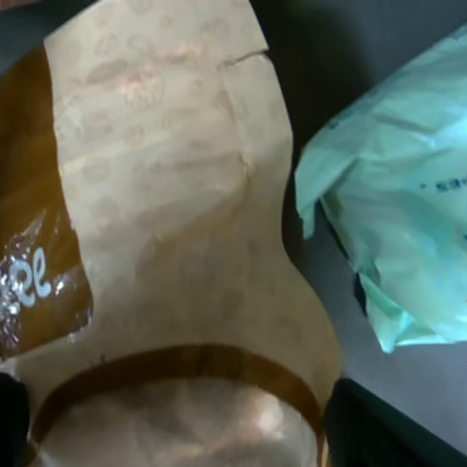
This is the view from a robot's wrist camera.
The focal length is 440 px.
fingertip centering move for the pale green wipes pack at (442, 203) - 49 mm right, 44 mm up.
